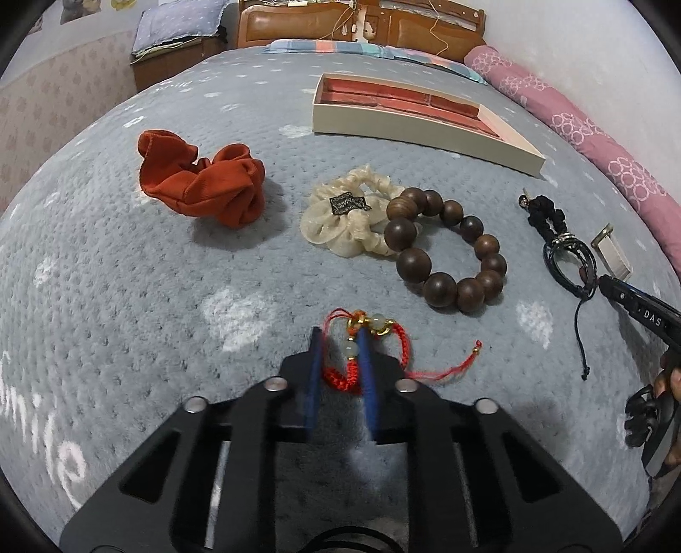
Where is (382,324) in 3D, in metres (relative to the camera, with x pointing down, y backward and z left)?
(0.027, -0.130, -0.021)

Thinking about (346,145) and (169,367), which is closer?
(169,367)

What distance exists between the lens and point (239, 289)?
137 mm

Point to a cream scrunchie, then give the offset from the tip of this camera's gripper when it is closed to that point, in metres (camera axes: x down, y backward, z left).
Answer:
[336,225], offset (-0.064, -0.037, 0.003)

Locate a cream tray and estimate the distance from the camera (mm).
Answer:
[417, 128], 264 mm

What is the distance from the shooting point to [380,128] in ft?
0.88

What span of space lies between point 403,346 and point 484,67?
183.0 centimetres

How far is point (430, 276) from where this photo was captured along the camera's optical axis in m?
0.14

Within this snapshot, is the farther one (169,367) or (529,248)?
(529,248)

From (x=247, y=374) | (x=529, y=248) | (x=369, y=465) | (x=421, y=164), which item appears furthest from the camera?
(x=421, y=164)

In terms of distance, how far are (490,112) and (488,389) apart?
51.4 cm

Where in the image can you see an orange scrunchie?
(200, 183)

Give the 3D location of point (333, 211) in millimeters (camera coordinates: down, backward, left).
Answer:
(-39, -169, 5)

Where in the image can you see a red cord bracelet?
[340, 376]

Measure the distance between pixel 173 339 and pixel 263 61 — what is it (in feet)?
3.47

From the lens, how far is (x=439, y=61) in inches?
43.85

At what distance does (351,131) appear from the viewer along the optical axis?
0.27 m

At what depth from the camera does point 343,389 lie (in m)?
0.11

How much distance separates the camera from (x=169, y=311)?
120 mm

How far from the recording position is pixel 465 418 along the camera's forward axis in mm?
65

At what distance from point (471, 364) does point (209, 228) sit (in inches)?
7.14

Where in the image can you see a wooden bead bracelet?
[412,264]
